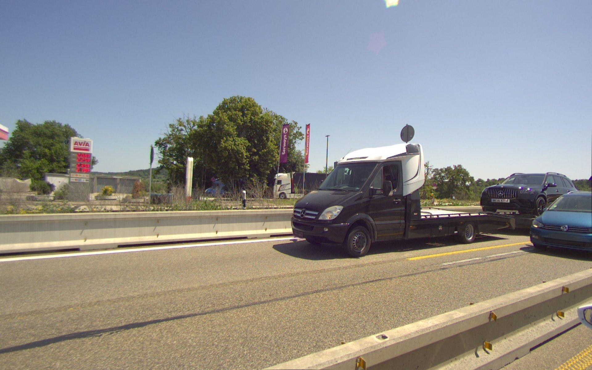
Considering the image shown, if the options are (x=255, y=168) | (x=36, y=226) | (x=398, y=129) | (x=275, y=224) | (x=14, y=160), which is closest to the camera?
(x=36, y=226)

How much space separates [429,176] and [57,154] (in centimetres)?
5585

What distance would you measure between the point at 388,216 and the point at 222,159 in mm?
25191

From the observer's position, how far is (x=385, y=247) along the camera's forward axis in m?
7.85

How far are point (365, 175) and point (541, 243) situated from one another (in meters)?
5.45

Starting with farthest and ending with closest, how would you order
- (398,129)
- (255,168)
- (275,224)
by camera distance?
1. (255,168)
2. (398,129)
3. (275,224)

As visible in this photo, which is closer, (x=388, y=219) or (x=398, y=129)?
(x=388, y=219)

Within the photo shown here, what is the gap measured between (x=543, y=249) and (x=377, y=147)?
16.7ft

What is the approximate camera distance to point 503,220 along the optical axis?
402 inches

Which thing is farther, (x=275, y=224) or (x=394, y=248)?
(x=275, y=224)

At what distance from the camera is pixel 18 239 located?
635cm

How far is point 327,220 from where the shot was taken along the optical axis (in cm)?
708

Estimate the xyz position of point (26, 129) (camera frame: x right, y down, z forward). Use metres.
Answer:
(-41.16, -8.36, 45.95)

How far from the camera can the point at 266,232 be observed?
30.0ft

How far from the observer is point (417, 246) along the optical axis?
8096mm

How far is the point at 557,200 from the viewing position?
9.16 meters

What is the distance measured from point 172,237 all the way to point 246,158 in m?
23.2

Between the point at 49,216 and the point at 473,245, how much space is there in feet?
33.9

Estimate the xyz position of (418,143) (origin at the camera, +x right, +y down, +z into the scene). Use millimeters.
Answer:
(3278, -1151, 8256)

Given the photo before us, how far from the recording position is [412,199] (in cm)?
781

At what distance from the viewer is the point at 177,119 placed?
48.2 meters

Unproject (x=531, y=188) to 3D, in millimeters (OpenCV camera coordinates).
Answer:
(8885, 36, 11587)

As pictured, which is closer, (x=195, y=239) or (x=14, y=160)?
(x=195, y=239)
